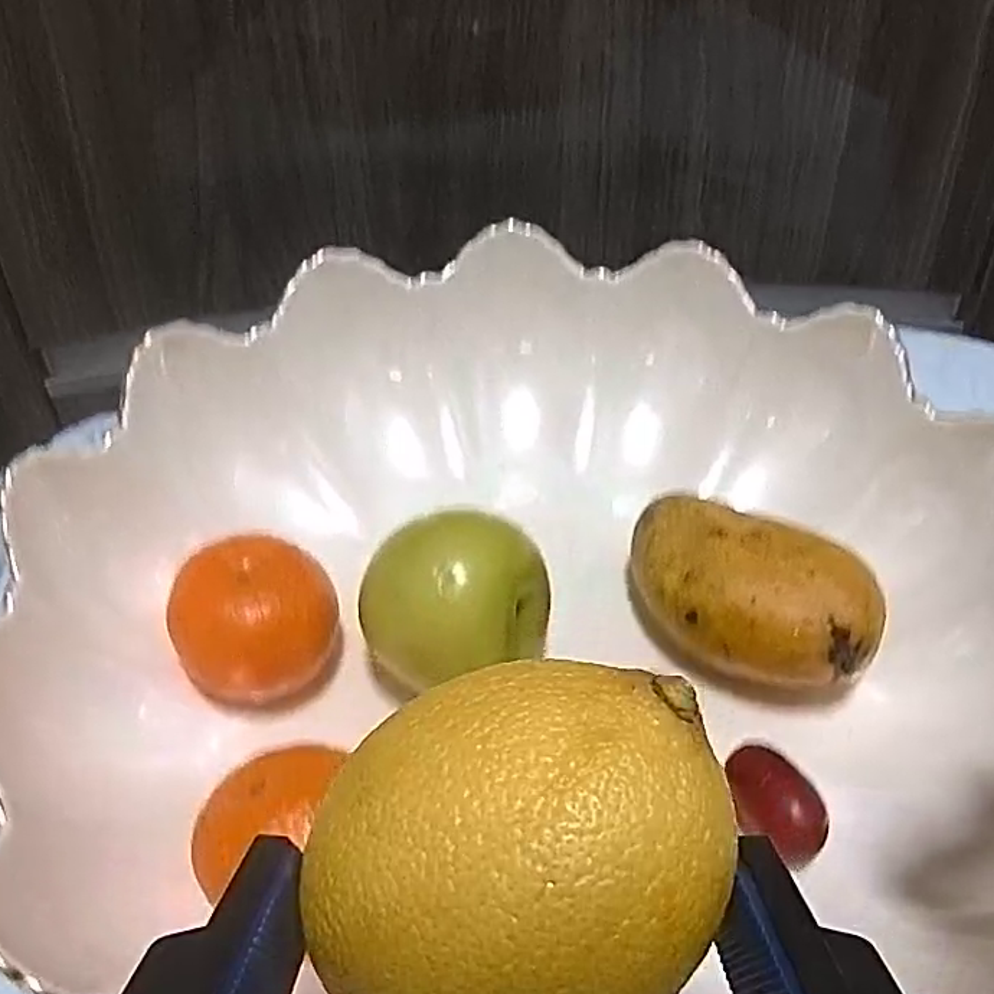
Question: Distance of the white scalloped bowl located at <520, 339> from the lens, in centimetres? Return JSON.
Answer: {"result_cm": 28.1}

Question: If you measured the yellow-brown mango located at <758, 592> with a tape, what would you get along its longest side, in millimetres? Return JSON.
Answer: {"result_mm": 72}

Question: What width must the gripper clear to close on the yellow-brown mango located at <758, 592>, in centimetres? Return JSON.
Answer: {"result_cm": 4.6}

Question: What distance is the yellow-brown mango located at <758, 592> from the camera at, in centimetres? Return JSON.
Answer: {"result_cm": 21.8}

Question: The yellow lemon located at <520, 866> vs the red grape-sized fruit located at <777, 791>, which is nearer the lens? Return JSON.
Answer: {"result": "yellow lemon"}

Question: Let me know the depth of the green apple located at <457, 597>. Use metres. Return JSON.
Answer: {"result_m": 0.208}

